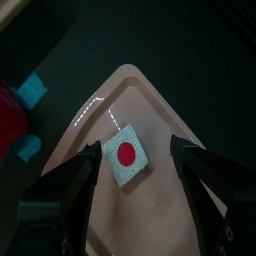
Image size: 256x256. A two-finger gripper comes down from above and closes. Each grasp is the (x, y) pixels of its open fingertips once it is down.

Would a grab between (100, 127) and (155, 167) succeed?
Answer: Yes

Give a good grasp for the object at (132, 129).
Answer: [[101, 174], [145, 137]]

